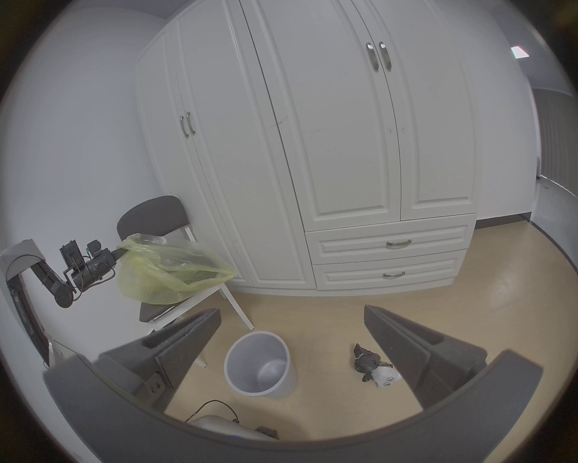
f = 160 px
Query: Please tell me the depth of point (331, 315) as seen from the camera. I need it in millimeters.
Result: It's 743 mm away.
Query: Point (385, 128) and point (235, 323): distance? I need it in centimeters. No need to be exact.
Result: 117 cm
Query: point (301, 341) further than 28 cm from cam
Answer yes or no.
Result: Yes
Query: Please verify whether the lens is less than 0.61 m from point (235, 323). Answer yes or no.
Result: No
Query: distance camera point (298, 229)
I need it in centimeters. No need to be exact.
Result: It's roughly 67 cm from the lens.
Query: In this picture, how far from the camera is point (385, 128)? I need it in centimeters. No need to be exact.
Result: About 40 cm.
